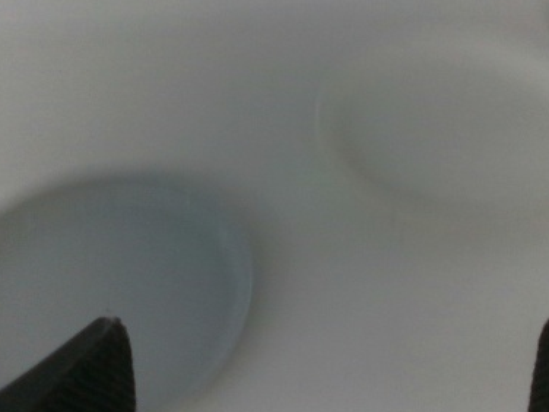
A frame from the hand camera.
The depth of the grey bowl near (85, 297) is 39.8 cm.
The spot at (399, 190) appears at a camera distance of 42.8 cm.
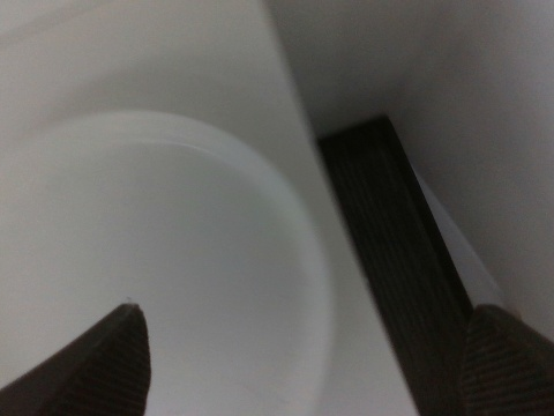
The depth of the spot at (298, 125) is 25.3 cm.
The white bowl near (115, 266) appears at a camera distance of 26.1 cm.
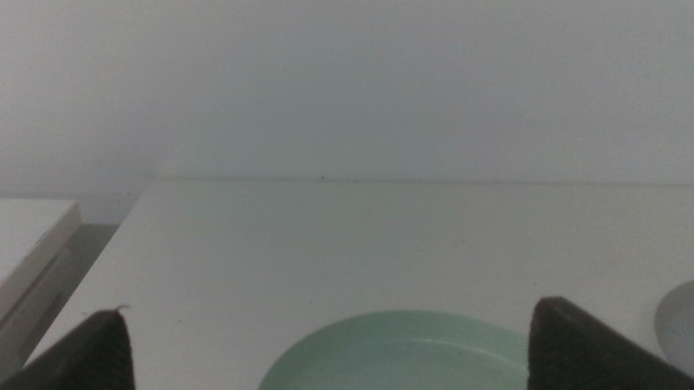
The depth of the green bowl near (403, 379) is 38.7 cm.
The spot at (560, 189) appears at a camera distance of 63.6 cm.
